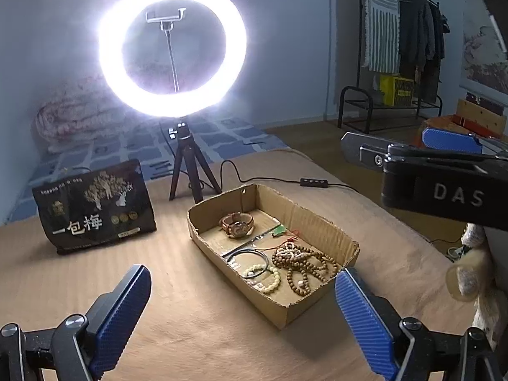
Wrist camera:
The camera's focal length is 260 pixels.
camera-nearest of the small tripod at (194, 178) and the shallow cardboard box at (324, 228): shallow cardboard box
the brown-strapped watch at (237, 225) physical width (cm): 6
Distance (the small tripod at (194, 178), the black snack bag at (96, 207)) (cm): 21
